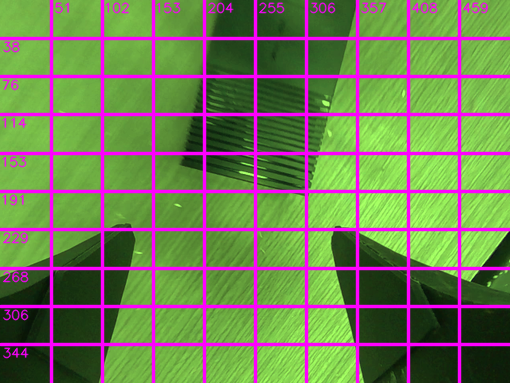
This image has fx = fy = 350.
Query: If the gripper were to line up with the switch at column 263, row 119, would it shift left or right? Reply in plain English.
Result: From what I can see, right.
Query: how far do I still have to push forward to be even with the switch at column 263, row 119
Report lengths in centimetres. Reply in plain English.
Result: About 5.1 cm, forward only.
